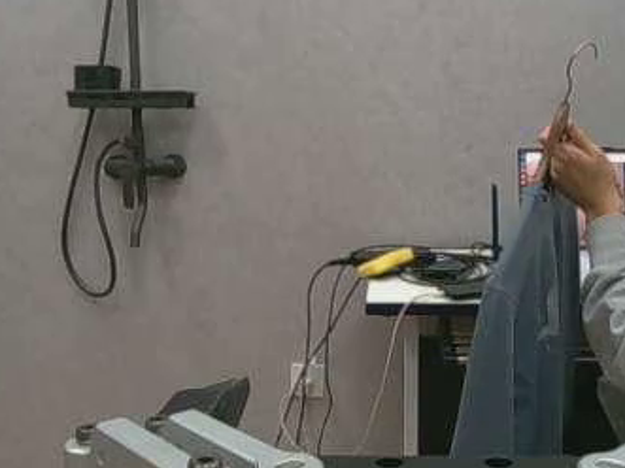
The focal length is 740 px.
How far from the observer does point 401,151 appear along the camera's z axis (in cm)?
178.3

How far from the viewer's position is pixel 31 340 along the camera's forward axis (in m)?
1.98

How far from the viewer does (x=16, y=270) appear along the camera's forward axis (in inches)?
76.74

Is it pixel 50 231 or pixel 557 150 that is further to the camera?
pixel 50 231

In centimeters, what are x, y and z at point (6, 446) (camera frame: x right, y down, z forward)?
(-79.2, 55.5, 203.4)

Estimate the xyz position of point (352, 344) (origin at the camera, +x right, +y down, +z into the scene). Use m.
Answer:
(0.103, 0.277, 1.866)

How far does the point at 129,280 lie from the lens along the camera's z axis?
1.92 m

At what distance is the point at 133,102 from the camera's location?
1.72m

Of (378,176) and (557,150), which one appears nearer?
(557,150)

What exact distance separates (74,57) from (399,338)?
104.0cm

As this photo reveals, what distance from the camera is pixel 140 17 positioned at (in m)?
1.81

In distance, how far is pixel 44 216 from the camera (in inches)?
75.44

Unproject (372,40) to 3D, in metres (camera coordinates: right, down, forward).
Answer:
(0.145, -0.458, 1.749)

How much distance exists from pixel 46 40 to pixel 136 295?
654 mm

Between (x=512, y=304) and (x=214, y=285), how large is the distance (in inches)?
44.91

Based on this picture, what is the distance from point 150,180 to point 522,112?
91.8 cm

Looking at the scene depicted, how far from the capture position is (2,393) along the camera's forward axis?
2.01 metres

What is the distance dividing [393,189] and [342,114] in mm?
220

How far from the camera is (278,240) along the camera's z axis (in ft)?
6.09

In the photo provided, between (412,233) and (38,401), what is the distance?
1.06m

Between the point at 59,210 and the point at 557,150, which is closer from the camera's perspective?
the point at 557,150
